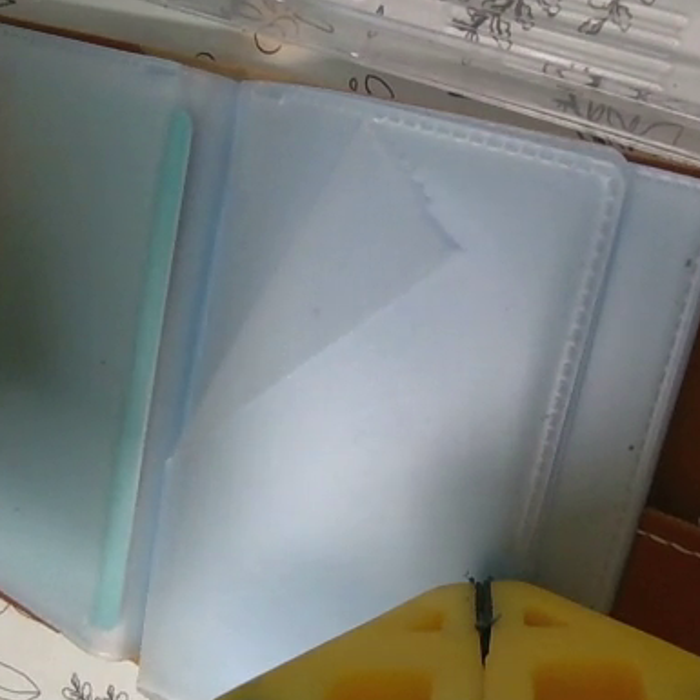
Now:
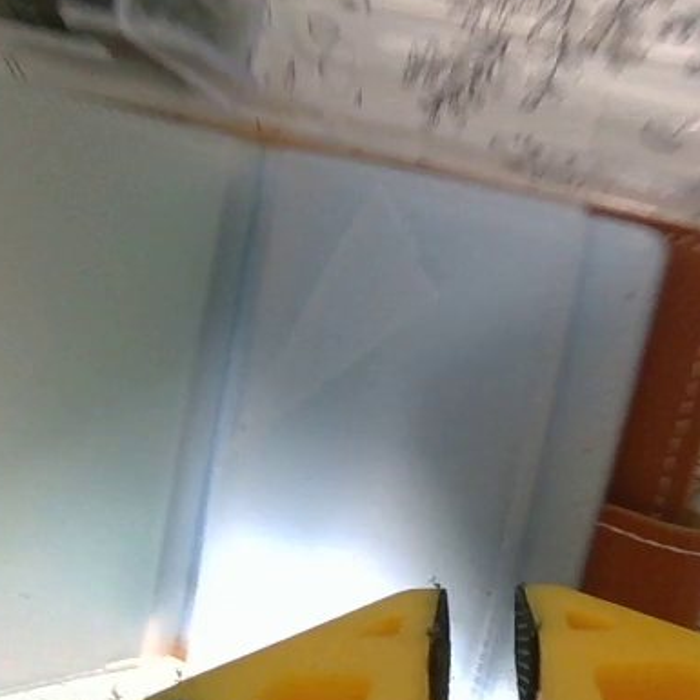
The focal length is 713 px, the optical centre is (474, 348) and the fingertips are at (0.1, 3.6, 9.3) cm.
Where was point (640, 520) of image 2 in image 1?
[685, 529]
